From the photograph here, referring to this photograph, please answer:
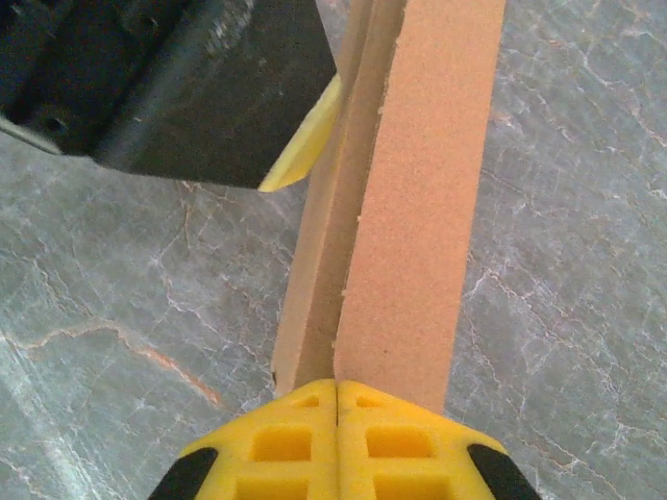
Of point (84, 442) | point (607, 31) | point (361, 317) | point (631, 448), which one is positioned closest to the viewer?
point (361, 317)

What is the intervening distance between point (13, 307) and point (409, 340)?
22.0 centimetres

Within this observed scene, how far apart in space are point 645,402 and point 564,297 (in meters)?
0.097

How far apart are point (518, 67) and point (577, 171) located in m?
0.091

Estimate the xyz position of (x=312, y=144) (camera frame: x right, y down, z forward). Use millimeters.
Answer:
(-7, -28, 112)

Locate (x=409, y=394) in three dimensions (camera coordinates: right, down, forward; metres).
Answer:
(0.019, 0.039, 0.106)

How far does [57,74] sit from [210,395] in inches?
7.73

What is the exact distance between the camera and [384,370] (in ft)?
0.352

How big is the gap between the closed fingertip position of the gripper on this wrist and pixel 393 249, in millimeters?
44

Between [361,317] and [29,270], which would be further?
[29,270]

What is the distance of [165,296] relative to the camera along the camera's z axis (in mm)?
232

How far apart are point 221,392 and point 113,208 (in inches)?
4.82

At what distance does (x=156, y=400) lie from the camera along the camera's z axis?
224 mm

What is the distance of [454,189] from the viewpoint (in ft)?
0.399

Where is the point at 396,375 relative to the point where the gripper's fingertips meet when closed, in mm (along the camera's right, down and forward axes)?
(15, -1, 14)

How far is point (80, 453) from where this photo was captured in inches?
8.39

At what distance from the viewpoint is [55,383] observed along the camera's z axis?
0.705 feet

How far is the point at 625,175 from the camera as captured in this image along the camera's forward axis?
31.5 cm

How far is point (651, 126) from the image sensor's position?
32.8 centimetres

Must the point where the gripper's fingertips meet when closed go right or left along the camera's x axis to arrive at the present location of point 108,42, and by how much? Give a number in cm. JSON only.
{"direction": "left", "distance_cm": 4.3}

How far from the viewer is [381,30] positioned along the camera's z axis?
5.60 inches

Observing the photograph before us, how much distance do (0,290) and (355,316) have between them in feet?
0.698

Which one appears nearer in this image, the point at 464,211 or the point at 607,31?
the point at 464,211

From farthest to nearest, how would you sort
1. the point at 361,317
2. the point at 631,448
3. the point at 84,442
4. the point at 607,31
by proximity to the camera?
the point at 607,31 > the point at 631,448 > the point at 84,442 > the point at 361,317

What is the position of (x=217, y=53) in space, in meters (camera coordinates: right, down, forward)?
(-0.024, -0.038, 0.080)

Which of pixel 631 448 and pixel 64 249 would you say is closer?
pixel 64 249

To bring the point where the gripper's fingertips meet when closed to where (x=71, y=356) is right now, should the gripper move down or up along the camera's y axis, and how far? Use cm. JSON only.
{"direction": "down", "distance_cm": 2.4}
